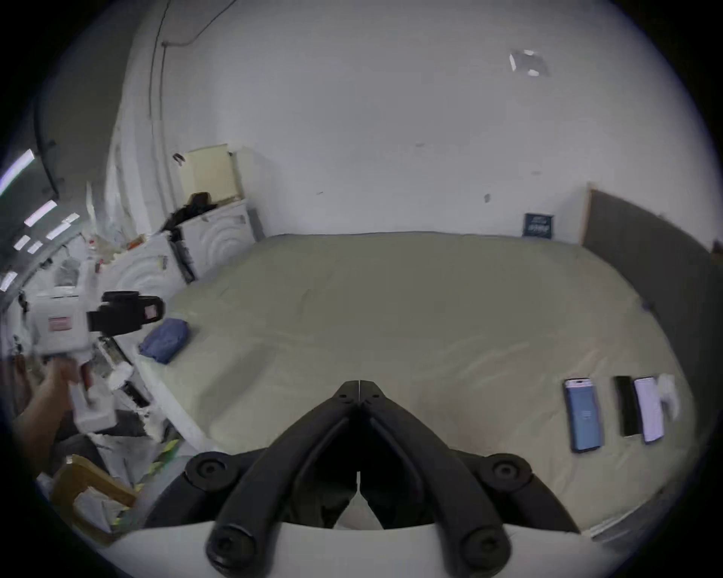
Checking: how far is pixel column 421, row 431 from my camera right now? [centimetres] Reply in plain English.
The depth is 6.4 cm.

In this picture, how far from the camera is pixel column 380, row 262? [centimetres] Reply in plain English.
Looks like 79.6 cm.

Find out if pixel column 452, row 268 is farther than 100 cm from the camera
No.

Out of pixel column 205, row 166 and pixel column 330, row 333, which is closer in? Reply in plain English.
It's pixel column 330, row 333.

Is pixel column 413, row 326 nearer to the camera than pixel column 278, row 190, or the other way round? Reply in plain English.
Pixel column 413, row 326 is closer.

